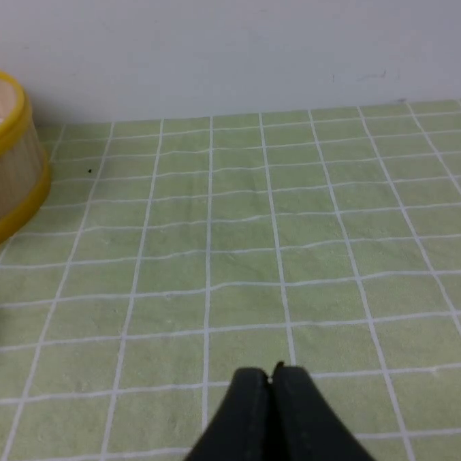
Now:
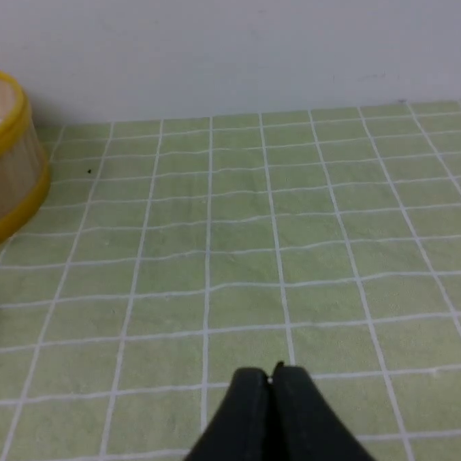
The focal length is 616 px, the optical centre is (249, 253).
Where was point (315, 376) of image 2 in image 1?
[315, 375]
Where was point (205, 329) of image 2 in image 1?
[205, 329]
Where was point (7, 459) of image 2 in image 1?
[9, 457]
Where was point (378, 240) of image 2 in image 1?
[378, 240]
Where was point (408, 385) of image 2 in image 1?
[408, 384]
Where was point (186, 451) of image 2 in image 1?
[187, 449]
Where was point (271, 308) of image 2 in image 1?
[271, 307]
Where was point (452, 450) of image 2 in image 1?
[452, 448]
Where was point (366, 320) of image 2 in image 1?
[366, 319]
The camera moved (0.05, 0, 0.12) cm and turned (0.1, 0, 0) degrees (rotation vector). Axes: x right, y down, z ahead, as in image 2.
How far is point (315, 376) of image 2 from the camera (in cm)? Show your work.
In image 1: (315, 375)
Lens distortion: small
With the camera's turn undone = (315, 375) rotated by (-0.1, 0, 0) degrees = (315, 376)
Disparity in x = 315 − 315 = 0 px, too small to triangulate
Depth ≈ 30.2 cm
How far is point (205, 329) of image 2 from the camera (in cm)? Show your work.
In image 1: (205, 329)
Lens distortion: small
With the camera's turn undone = (205, 329) rotated by (-0.1, 0, 0) degrees = (205, 330)
Disparity in y = 330 − 329 = 1 px, too small to triangulate
Depth ≈ 33.7 cm
